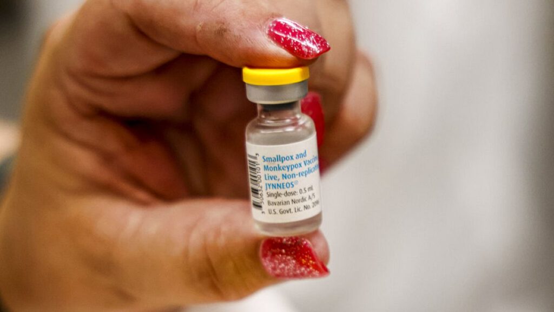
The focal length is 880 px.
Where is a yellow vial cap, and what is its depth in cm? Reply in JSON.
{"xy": [275, 75], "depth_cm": 18.3}
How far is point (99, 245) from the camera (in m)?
0.240
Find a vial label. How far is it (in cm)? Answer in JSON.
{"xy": [284, 181], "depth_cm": 18.8}
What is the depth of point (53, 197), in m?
0.246
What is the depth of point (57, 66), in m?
0.235
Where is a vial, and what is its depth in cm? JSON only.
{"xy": [282, 154], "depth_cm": 18.6}
